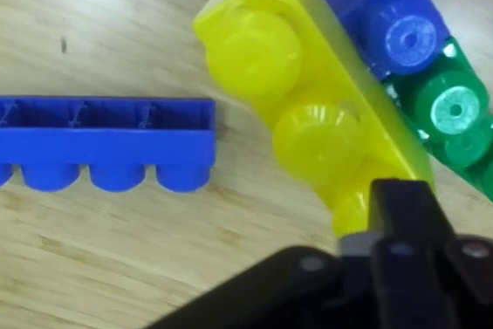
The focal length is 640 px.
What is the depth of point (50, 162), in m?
0.306
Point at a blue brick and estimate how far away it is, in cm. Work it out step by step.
Position in the image: (51, 135)
Endpoints: (69, 98), (69, 185)
Apparent span = 185 − 98 = 87 px
Actual span ≈ 4.3 cm
Depth = focal length × actual span ÷ apparent span = 640 × 4.3 ÷ 87 = 31.6 cm
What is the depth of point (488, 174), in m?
0.285
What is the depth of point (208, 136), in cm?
30.1
